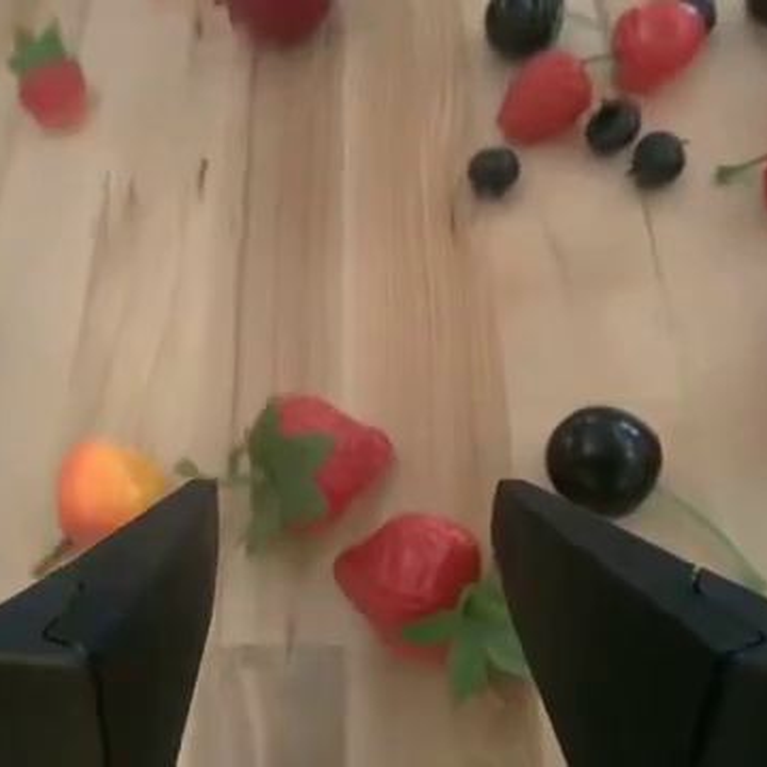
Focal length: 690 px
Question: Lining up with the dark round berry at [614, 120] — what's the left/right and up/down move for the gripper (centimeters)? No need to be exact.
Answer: 8 centimetres to the right; 6 centimetres up

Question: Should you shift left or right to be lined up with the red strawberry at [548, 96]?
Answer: Right

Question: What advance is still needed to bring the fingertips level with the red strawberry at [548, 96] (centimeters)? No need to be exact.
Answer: 12 centimetres

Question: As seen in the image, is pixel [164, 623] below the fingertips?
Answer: Yes

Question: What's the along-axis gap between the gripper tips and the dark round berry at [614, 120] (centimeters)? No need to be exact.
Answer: 12 centimetres

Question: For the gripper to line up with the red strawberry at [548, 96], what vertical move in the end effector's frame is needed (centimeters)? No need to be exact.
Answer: 7 centimetres up

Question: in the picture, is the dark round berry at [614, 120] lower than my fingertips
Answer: No

